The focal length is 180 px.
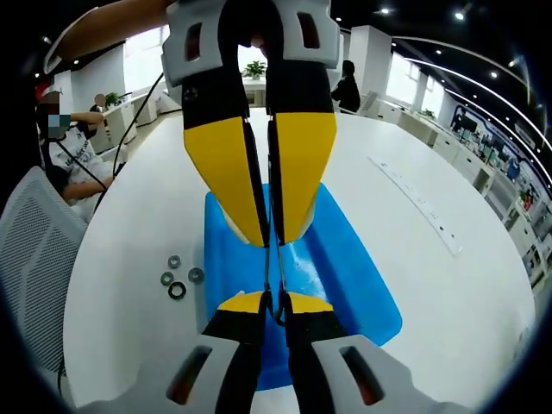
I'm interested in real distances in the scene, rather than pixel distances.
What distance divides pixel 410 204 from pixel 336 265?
0.725 feet

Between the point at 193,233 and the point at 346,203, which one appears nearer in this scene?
the point at 193,233

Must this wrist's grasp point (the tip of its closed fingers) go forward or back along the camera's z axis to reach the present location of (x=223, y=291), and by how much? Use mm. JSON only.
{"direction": "forward", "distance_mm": 20}

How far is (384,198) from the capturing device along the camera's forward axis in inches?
10.77

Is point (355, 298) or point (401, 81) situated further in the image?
point (401, 81)

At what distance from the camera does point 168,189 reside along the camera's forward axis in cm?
24.9

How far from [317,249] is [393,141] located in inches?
23.18

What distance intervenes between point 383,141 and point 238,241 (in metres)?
0.565

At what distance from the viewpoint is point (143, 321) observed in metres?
0.112

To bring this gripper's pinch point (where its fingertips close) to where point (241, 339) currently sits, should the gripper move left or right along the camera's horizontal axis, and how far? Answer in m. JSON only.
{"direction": "left", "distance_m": 0.019}

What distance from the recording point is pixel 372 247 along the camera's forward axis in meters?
0.200

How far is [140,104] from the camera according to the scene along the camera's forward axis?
2.464 meters

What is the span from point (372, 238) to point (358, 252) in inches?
3.67

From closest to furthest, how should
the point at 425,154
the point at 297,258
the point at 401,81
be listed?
the point at 297,258
the point at 425,154
the point at 401,81

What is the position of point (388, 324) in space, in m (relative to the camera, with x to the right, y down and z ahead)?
(0.075, 0.077, 0.089)

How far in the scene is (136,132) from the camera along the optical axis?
8.111 feet

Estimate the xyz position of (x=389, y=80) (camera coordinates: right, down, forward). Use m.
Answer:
(2.613, -3.062, 2.846)

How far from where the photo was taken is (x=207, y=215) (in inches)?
5.90

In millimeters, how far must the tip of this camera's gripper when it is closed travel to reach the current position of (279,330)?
37

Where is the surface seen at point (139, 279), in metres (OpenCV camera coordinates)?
(-0.146, 0.073, 0.141)

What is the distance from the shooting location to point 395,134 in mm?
617

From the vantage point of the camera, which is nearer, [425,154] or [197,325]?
[197,325]

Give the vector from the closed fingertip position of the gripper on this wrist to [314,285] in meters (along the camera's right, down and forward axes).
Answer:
(0.030, 0.009, 0.034)

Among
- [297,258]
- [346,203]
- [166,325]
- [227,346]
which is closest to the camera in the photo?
[227,346]

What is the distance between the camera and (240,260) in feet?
0.572

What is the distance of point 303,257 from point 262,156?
0.722ft

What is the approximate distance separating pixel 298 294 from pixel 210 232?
0.086 m
